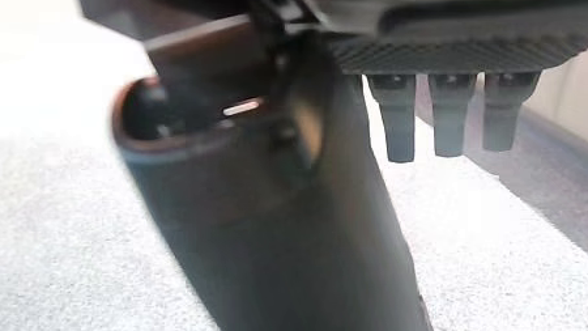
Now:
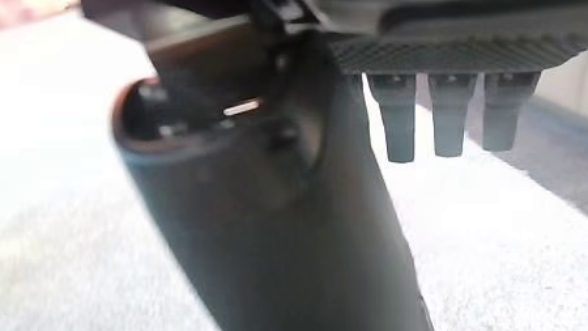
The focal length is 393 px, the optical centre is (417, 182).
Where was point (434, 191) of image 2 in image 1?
[402, 187]
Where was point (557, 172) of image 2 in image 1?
[528, 180]
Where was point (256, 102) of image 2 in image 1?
on the gripper
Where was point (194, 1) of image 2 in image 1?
on the gripper
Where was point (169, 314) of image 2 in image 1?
[97, 290]
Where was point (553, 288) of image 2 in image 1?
[513, 295]
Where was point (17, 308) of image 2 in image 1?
out of view
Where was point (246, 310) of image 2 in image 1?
on the gripper
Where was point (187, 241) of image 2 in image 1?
on the gripper
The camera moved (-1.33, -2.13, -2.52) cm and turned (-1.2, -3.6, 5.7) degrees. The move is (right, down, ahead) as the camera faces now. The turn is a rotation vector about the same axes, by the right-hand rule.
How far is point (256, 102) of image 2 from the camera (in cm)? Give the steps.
Match in image 1: it moves with the camera, so can't triangulate
Estimated depth: about 5.4 cm
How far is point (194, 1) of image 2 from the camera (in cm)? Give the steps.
Match in image 1: it moves with the camera, so can't triangulate
Estimated depth: about 5.1 cm
